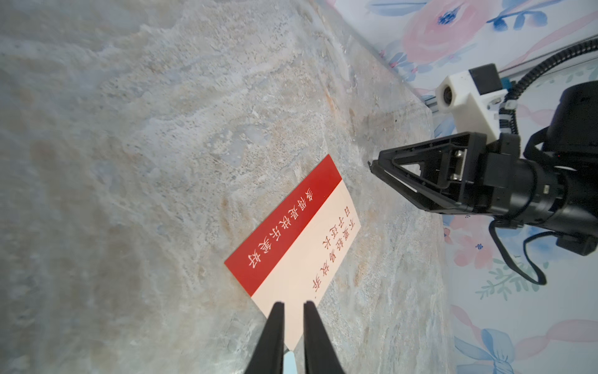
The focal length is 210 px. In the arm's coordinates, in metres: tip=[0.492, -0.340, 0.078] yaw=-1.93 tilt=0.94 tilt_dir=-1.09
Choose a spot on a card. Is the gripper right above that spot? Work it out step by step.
Card: at (300, 233)
Spot straight below the gripper: (233, 284)
Offset right in the image ≈ 0.061 m
Offset up in the image ≈ 0.030 m
Image right, in the arm's axes = (cos(yaw), sin(yaw)) = (cos(-1.93), sin(-1.93)) = (-0.352, -0.936)
Image up, in the arm's axes = (-sin(yaw), cos(yaw)) = (0.936, -0.352)
Move = offset right × image right + offset up × image up = 0.061 × (-0.352, -0.936) + 0.030 × (0.936, -0.352) = (0.007, -0.068) m
New position = tip + move = (0.492, -0.340) + (0.007, -0.068) = (0.499, -0.408) m
Distance to move = √(0.007² + (-0.068)²) = 0.068 m
Lined up (within 0.02 m)? 0.068 ≥ 0.02, so no
